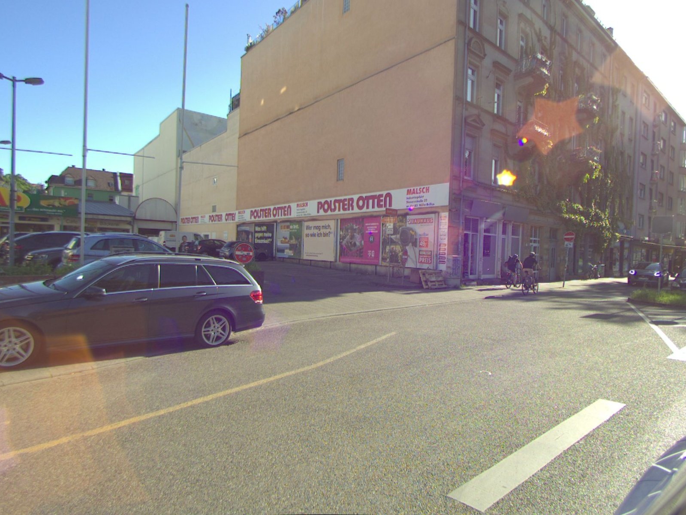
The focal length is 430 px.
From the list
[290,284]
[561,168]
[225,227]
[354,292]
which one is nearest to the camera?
[354,292]

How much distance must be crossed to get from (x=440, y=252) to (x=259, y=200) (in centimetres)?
1958

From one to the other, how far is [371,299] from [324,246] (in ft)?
45.5

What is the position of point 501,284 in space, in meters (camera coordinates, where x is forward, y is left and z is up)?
(21.54, -7.85, -1.29)

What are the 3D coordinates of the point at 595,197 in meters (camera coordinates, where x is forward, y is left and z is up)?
(31.97, -18.44, 4.23)

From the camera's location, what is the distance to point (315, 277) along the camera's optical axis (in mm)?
20405

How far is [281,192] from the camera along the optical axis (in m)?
32.2

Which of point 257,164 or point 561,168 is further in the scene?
point 257,164

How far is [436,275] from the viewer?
18.6 meters

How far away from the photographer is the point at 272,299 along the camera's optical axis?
491 inches

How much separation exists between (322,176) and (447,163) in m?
10.2

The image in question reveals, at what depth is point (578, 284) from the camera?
974 inches

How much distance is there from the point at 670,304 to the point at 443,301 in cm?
805

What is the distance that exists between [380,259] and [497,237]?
637cm

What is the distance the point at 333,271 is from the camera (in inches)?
941

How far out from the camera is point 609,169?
34.3 m

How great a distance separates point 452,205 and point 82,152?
1481cm

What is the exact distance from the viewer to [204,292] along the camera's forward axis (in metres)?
7.23

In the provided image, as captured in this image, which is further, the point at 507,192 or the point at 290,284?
the point at 507,192

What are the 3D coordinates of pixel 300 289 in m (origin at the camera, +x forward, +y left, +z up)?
(15.29, 1.54, -1.10)

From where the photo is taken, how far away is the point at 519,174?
24922 millimetres

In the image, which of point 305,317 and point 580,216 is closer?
point 305,317

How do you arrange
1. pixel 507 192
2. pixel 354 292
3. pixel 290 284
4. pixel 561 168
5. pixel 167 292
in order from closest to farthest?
1. pixel 167 292
2. pixel 354 292
3. pixel 290 284
4. pixel 507 192
5. pixel 561 168
